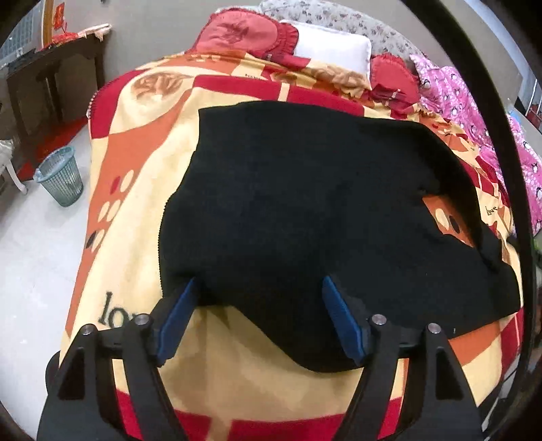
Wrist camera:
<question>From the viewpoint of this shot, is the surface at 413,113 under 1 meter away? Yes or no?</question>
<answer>yes</answer>
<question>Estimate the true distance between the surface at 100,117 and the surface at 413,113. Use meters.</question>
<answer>1.078 meters</answer>
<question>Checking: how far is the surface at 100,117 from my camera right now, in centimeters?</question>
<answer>34.3 centimeters</answer>
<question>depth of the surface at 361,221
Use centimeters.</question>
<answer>16.5 centimeters</answer>
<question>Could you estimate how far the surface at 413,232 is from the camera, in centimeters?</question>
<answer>17.0 centimeters</answer>
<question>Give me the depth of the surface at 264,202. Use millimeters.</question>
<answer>152 millimeters</answer>
